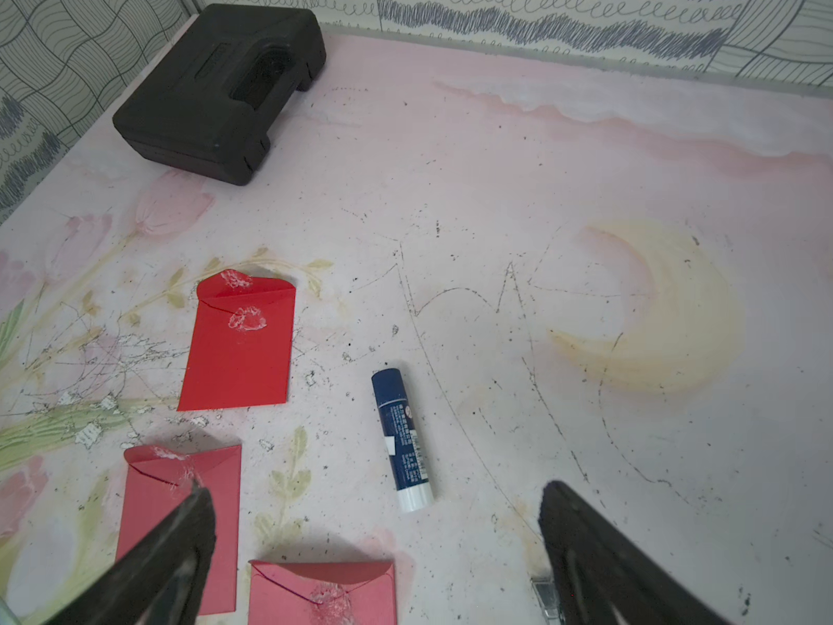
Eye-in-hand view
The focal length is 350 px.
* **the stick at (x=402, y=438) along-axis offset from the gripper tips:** 13.2 centimetres
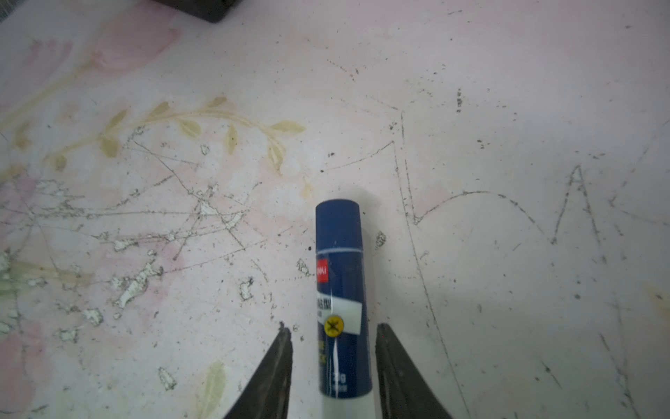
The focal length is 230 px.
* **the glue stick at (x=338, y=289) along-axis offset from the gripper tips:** 2.1 centimetres
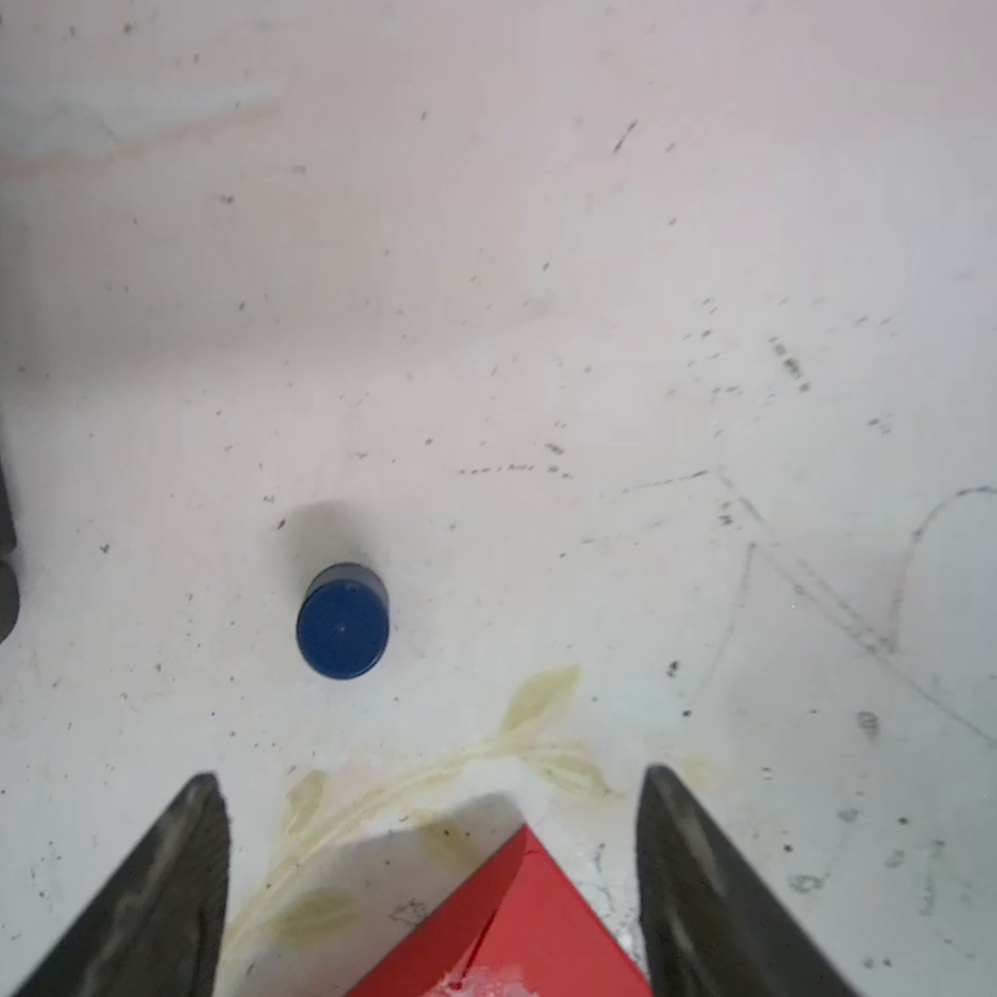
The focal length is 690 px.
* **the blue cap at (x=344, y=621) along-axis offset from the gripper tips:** 7.8 centimetres
